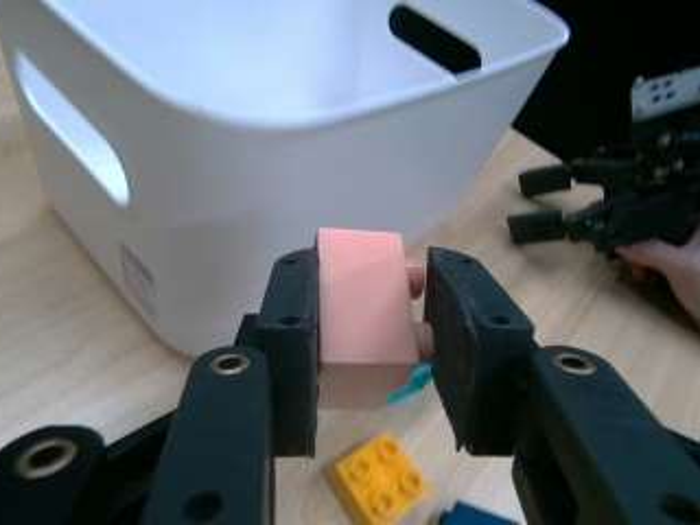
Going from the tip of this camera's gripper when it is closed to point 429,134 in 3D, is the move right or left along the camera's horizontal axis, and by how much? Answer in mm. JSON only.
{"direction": "right", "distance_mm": 29}

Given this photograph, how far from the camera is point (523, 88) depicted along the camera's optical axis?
10.08 inches

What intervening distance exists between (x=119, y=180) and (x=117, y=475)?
0.881ft

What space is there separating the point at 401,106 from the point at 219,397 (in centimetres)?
12.7

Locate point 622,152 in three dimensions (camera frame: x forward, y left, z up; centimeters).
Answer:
(38.8, -21.6, 8.8)

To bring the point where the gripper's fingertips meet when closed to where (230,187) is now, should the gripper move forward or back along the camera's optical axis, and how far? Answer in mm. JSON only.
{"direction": "forward", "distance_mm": 27}

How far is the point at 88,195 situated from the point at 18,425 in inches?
3.99

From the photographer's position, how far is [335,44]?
1.223 feet

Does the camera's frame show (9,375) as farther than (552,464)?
Yes

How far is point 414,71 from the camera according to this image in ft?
1.16

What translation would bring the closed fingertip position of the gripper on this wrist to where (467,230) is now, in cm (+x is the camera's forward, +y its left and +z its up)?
(26.0, -8.6, 3.2)

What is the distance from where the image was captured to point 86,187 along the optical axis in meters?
0.19

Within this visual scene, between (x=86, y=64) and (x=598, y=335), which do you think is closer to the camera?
(x=86, y=64)

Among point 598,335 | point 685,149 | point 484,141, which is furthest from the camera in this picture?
point 598,335

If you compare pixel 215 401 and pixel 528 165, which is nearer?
pixel 215 401

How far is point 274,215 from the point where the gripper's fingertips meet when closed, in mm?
58

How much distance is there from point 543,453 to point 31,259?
266 mm

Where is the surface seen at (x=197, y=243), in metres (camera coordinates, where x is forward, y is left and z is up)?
(0.160, 0.052, 0.006)

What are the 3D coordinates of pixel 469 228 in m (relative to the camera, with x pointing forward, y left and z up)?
(0.376, -0.092, 0.026)

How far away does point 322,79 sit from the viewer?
0.39 metres

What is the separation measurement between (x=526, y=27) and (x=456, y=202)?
115 mm

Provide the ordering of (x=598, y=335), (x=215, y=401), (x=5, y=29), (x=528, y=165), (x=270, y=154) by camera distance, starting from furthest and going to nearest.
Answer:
(x=528, y=165) → (x=598, y=335) → (x=5, y=29) → (x=270, y=154) → (x=215, y=401)

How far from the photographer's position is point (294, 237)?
0.586ft

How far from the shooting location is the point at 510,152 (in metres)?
0.48

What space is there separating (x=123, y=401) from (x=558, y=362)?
0.20m

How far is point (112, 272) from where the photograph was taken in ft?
0.73

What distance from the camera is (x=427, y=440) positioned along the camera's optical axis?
0.806 feet
